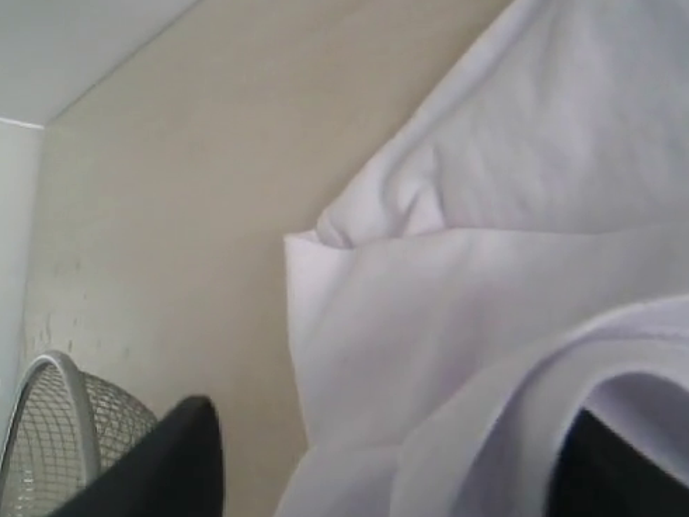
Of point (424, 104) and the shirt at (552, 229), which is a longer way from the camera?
point (424, 104)
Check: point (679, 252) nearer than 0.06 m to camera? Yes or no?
no
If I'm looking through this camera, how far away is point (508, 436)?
about 0.114 m
